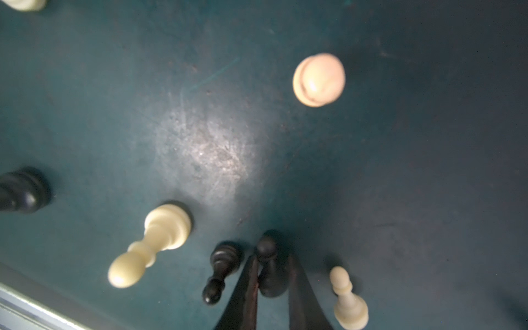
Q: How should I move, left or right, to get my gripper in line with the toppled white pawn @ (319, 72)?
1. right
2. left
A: 1
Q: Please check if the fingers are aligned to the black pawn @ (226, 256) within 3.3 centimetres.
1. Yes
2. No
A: 1
